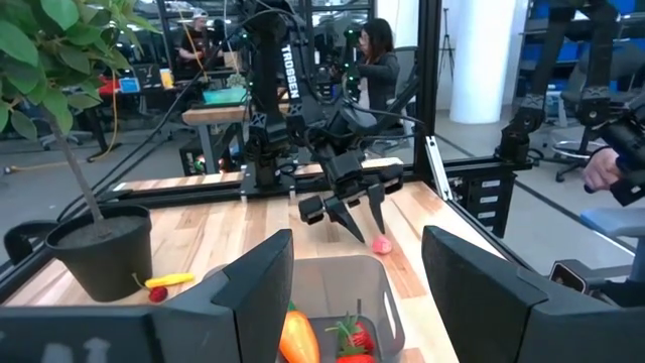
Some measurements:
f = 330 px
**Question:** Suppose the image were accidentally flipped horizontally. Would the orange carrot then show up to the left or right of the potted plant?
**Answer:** Left

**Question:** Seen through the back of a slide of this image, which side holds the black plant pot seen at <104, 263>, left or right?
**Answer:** Right

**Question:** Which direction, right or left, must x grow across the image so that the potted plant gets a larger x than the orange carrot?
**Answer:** Left

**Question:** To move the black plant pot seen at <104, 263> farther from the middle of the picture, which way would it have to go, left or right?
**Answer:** Left

